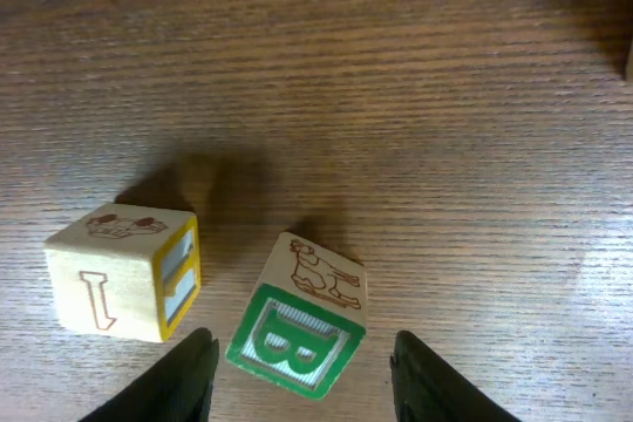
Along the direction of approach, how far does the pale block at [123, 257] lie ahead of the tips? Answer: 1.0 cm
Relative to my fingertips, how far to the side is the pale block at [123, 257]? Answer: left: 4.5 cm
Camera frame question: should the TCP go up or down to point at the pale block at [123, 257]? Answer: up
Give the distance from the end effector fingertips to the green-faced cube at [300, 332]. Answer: 0.4 cm
